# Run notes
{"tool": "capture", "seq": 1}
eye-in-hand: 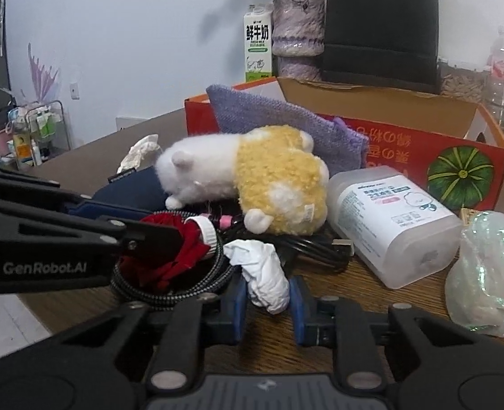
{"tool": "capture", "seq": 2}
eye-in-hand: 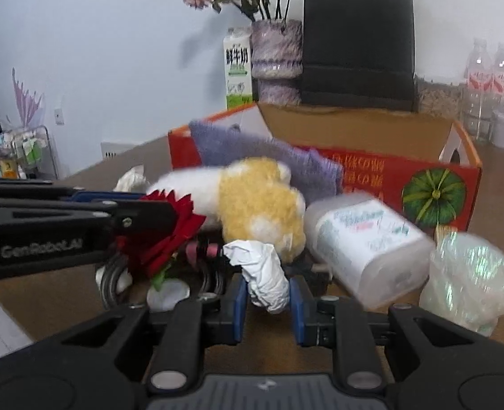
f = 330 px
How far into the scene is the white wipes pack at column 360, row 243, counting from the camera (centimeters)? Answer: around 20.4 centimetres
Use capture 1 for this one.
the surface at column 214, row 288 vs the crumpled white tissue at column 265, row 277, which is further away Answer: the surface at column 214, row 288
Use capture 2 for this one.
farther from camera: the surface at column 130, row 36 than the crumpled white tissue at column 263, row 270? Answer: yes
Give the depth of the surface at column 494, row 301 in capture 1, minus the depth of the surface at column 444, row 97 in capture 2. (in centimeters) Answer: -45.5 centimetres
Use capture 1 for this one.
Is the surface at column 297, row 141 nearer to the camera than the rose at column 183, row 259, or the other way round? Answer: the rose at column 183, row 259
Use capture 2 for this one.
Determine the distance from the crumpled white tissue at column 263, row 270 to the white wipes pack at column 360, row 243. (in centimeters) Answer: around 9.4 centimetres
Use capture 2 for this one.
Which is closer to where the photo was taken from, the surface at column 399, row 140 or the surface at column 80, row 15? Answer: the surface at column 399, row 140
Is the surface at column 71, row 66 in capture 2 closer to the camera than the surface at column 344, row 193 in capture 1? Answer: no
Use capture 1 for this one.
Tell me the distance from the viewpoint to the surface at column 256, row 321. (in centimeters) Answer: around 17.6 centimetres
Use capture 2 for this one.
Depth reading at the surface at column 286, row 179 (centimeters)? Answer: around 25.9 centimetres
